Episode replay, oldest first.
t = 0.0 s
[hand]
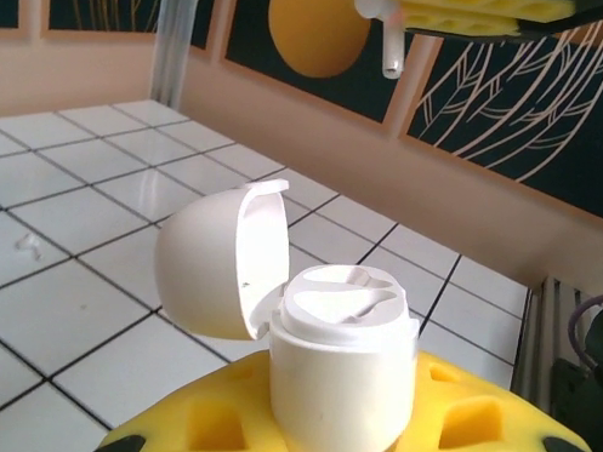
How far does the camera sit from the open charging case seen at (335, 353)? The depth of the open charging case seen at (335, 353) is 0.059 m.
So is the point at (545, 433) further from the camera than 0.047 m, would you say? yep
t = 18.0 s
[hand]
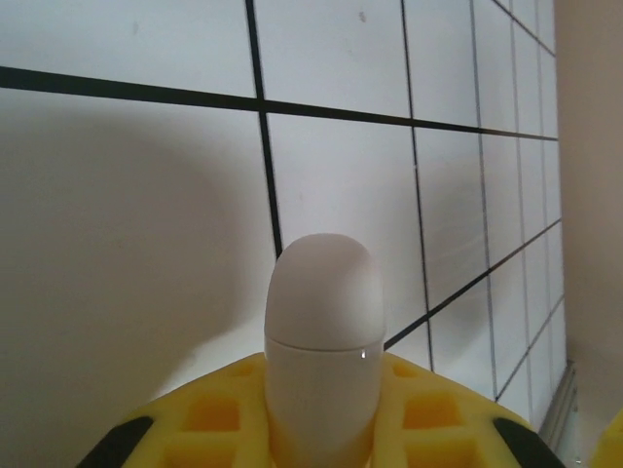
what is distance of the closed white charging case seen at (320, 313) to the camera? The image puts the closed white charging case seen at (320, 313) at a depth of 0.058 m.
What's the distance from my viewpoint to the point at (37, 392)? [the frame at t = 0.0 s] The estimated depth of the point at (37, 392) from the camera is 0.326 m.
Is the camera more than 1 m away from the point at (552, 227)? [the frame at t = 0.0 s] nope
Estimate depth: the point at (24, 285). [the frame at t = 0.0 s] The distance between the lens and the point at (24, 285) is 0.403 m.
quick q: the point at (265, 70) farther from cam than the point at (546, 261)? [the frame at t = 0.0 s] yep
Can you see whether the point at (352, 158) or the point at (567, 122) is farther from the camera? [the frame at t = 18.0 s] Comparing the point at (352, 158) with the point at (567, 122), the object at greater depth is the point at (567, 122).
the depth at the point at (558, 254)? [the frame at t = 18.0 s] Along the camera's viewing axis, the point at (558, 254) is 0.476 m out.
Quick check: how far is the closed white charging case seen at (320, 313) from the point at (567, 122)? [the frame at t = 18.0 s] Measured in 3D, the distance from the closed white charging case seen at (320, 313) to the point at (567, 122) is 0.600 m.
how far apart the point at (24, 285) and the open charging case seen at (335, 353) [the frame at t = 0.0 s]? The estimated distance from the open charging case seen at (335, 353) to the point at (24, 285) is 0.416 m.
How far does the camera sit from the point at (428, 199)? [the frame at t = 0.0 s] The point at (428, 199) is at a depth of 0.741 m.
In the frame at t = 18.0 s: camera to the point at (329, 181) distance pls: The z-distance from the camera to the point at (329, 181) is 0.143 m.
